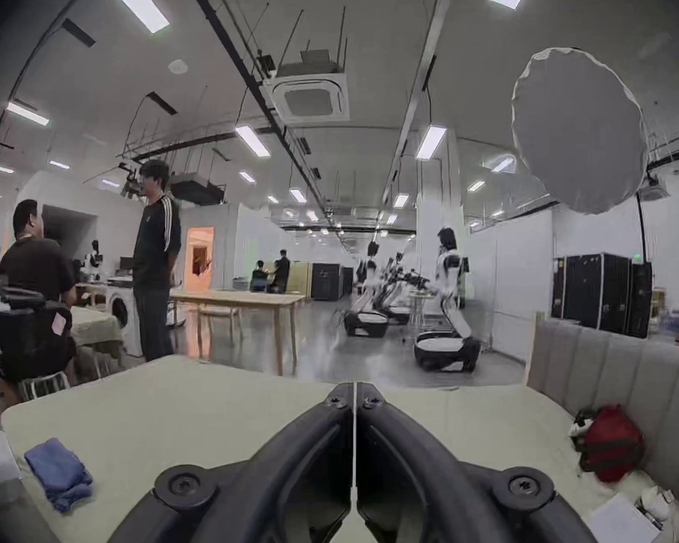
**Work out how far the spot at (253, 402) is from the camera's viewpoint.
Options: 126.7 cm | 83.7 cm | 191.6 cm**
83.7 cm

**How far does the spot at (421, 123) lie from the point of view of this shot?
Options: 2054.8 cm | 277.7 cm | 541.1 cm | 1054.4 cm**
541.1 cm

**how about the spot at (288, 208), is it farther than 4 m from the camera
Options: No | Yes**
Yes

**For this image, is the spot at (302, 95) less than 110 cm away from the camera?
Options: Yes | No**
No

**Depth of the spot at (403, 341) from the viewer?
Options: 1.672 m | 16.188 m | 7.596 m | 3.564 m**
3.564 m

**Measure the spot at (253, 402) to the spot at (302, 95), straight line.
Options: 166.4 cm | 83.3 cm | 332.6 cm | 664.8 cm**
332.6 cm

